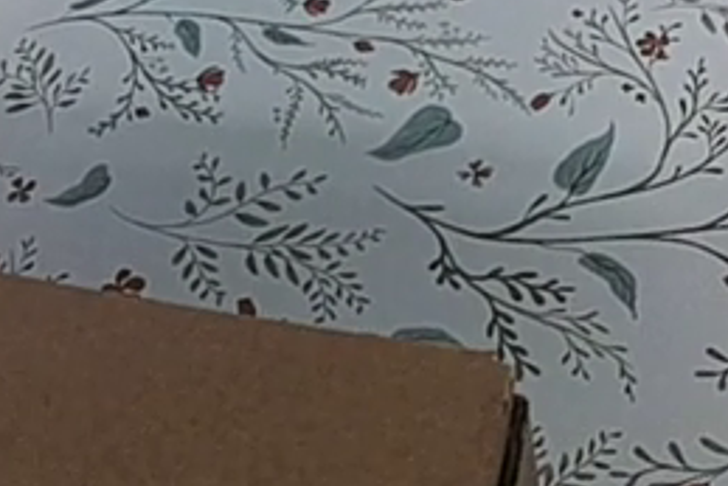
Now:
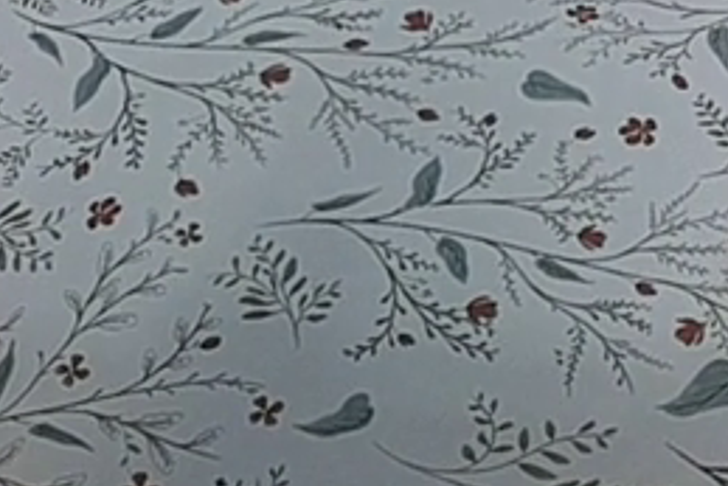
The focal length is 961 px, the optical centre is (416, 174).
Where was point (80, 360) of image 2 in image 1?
out of view
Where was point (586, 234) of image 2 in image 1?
[311, 2]
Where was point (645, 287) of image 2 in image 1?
[363, 45]
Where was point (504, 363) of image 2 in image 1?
[227, 124]
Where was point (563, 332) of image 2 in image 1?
[282, 92]
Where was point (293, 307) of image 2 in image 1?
[49, 96]
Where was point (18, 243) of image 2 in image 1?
out of view
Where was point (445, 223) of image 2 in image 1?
[184, 6]
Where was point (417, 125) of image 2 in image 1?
out of view
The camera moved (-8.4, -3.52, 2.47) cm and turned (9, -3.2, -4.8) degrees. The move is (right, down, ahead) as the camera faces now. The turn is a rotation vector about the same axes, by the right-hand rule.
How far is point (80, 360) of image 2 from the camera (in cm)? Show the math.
Same point in image 1: out of view, so can't triangulate
Estimated depth ≈ 35.9 cm
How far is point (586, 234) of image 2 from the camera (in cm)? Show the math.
Same point in image 1: (311, 2)
Lens distortion: small
Corrected for the turn = (311, 2) rotated by (-9, 3.2, 4.8) degrees = (375, 149)
Disparity in x = 375 - 586 = -211 px
Pixels from centre = 375 - 416 = -41 px
Depth = (focal length · move right - pixels from centre · move ahead) / disparity = (961 · (-8.4) - (-41) · 2.47) / (-211) = (-8072.4 - (-101.27)) / (-211) = -7971.13 / (-211) = 37.8 cm
